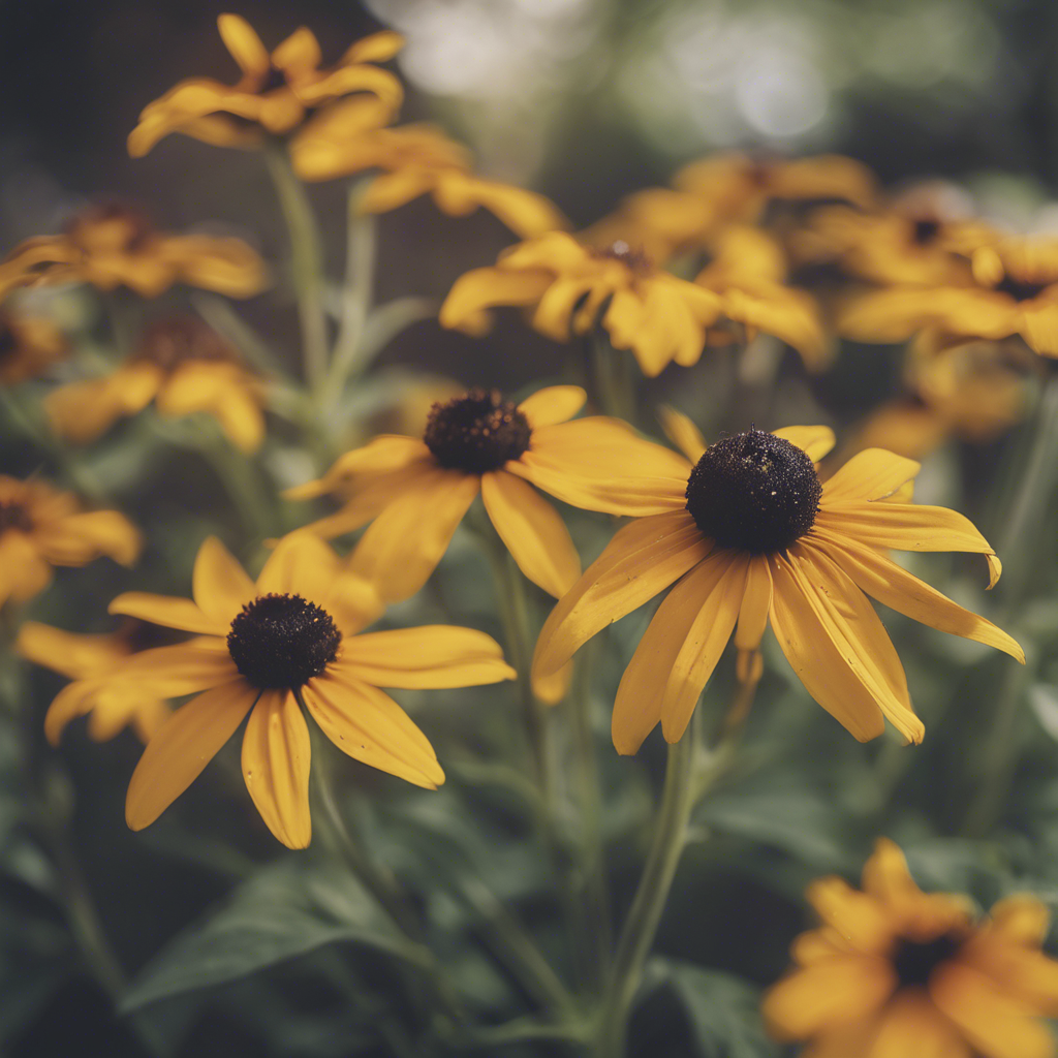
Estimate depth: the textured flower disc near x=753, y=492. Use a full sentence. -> The image puts the textured flower disc near x=753, y=492 at a depth of 16.2 centimeters.
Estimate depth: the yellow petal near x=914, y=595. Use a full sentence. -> The image puts the yellow petal near x=914, y=595 at a depth of 16.1 centimeters.
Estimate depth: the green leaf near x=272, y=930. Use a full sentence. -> The image puts the green leaf near x=272, y=930 at a depth of 19.1 centimeters.
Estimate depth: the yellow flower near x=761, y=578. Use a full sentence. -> The image puts the yellow flower near x=761, y=578 at a depth of 16.2 centimeters.
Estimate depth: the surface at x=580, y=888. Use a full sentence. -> The image puts the surface at x=580, y=888 at a depth of 21.6 centimeters.
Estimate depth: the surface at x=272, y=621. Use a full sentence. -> The image puts the surface at x=272, y=621 at a depth of 17.2 centimeters.
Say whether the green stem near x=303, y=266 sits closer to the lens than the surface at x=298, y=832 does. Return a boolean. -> False
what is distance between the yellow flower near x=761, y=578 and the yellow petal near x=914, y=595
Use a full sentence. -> Taking depth into account, the yellow flower near x=761, y=578 and the yellow petal near x=914, y=595 are 2.0 centimeters apart.
